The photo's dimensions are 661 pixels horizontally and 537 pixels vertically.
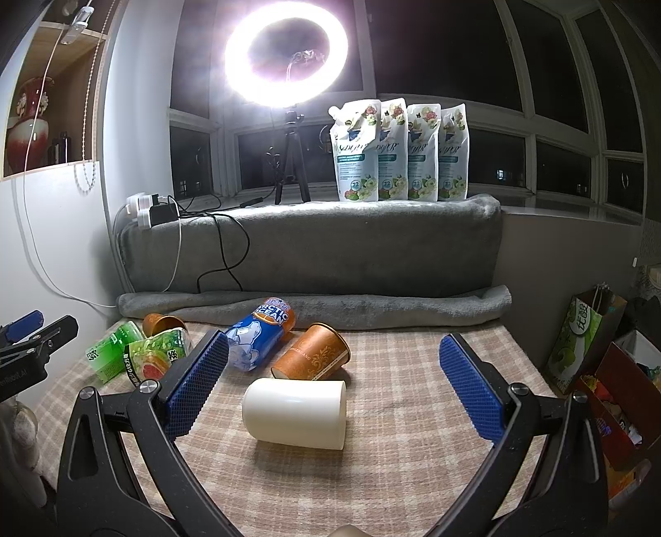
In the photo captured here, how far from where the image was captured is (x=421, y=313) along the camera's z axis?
39.0 centimetres

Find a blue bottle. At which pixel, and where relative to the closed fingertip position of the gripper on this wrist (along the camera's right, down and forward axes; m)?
[258, 339], offset (-0.102, 0.071, 0.200)

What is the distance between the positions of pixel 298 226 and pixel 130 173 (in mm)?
554

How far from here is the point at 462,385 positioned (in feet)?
0.270

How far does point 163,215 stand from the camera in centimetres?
45.7

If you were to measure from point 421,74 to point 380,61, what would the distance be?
0.207 meters

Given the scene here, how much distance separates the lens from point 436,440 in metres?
0.202

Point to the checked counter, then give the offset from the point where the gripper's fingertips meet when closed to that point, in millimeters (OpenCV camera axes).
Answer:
[397, 455], offset (64, 157, 65)

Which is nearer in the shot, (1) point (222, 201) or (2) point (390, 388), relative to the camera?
(2) point (390, 388)

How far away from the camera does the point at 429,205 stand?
0.407 metres

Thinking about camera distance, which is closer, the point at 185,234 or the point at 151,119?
the point at 185,234

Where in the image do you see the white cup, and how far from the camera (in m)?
(294, 413), 0.195 m

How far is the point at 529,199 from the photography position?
1.054 meters

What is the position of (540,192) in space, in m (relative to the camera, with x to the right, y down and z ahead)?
(1.163, -0.385, 1.029)

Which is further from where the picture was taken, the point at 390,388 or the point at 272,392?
the point at 390,388

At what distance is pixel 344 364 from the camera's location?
0.343 m

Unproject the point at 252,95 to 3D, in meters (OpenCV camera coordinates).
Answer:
(-0.169, -0.353, 0.440)

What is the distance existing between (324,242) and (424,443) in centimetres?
33.4

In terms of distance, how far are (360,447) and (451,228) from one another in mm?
359

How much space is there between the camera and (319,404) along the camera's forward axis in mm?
198
